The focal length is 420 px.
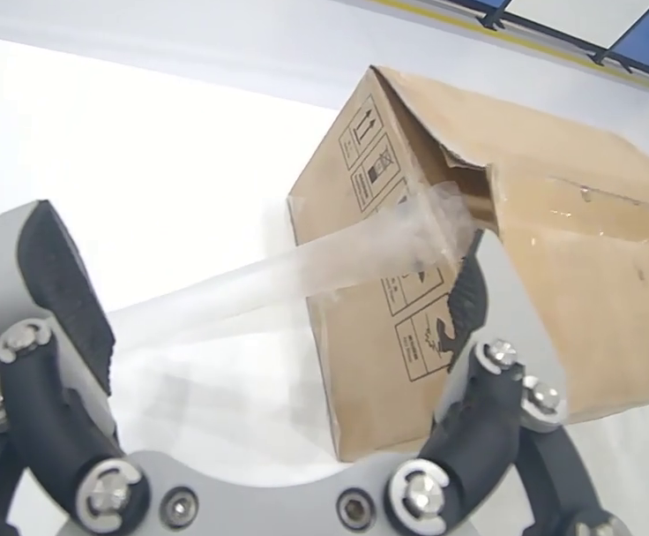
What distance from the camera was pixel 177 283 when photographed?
322 millimetres

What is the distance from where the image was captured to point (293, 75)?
1564mm

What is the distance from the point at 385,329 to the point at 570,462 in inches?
7.21

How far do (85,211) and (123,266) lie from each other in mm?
58

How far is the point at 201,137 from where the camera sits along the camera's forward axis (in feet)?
1.328

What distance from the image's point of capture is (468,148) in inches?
9.51

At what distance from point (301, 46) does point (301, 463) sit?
175.1cm

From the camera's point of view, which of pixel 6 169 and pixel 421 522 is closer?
pixel 421 522

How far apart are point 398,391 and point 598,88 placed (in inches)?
140.16

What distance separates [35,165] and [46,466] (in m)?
0.331

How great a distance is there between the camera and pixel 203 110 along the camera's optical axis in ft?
1.388

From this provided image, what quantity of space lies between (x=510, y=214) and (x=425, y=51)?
228.4 centimetres

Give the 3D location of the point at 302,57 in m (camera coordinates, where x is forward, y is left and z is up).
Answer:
(1.653, 0.080, 0.868)

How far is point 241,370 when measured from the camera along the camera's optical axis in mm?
314

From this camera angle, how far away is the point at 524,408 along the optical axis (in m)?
0.089

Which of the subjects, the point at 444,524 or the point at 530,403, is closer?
the point at 444,524

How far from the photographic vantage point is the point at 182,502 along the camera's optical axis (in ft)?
0.207

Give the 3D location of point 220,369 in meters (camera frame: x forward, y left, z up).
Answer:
(0.307, 0.075, -0.073)

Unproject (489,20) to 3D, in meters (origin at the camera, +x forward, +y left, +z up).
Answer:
(2.686, -1.088, 1.607)

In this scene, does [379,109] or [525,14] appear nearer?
[379,109]

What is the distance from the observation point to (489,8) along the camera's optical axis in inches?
103.53

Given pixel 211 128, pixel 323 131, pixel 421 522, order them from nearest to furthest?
pixel 421 522 → pixel 211 128 → pixel 323 131

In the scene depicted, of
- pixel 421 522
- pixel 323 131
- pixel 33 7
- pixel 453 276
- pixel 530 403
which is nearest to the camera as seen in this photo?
pixel 421 522
